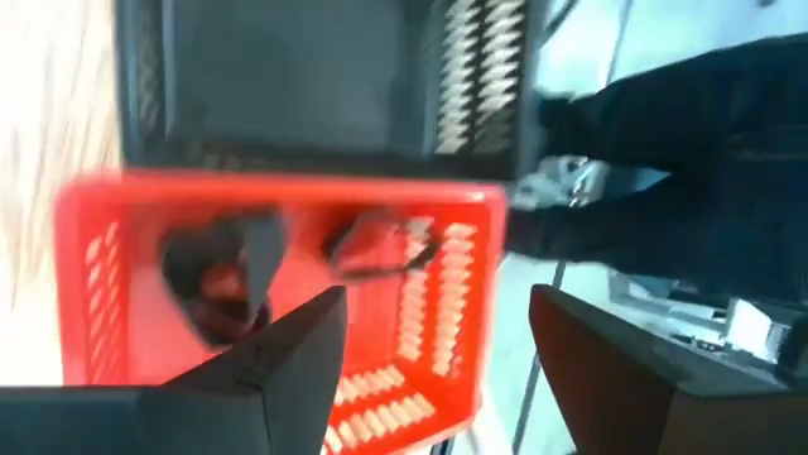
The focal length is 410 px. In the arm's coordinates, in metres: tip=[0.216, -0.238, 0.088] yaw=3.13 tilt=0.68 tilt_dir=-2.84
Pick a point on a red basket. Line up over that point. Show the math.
Red basket: pixel (419, 314)
Going straight down, the gripper lands at: (301, 248)
Gap right in the picture ~ 0.056 m
Gap up in the picture ~ -0.039 m
Picture right, in the arm's axes = (cos(yaw), sin(yaw)) = (cos(3.13), sin(3.13)) = (-1.000, 0.012)
Picture up, in the arm's axes = (-sin(yaw), cos(yaw)) = (-0.012, -1.000)
Move = gap right * picture right + gap up * picture up = 0.056 * (-1.000, 0.012) + (-0.039) * (-0.012, -1.000) = (-0.056, 0.040) m
Target = tip + move = (0.216, -0.238) + (-0.056, 0.040) = (0.160, -0.198) m
Length of the move = sqrt((-0.056)**2 + 0.040**2) = 0.069 m
Lined up before the move (within 0.02 m)? 0.069 >= 0.02, so no
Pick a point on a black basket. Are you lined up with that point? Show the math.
Black basket: pixel (385, 92)
Going straight down, the gripper lands at: (301, 248)
Gap right in the picture ~ 0.046 m
Gap up in the picture ~ 0.073 m
Picture right, in the arm's axes = (cos(yaw), sin(yaw)) = (cos(3.13), sin(3.13)) = (-1.000, 0.012)
Picture up, in the arm's axes = (-sin(yaw), cos(yaw)) = (-0.012, -1.000)
Move = gap right * picture right + gap up * picture up = 0.046 * (-1.000, 0.012) + 0.073 * (-0.012, -1.000) = (-0.047, -0.072) m
Target = tip + move = (0.216, -0.238) + (-0.047, -0.072) = (0.169, -0.310) m
Length of the move = sqrt((-0.047)**2 + (-0.072)**2) = 0.086 m
Lined up (within 0.02 m)? 0.086 >= 0.02, so no
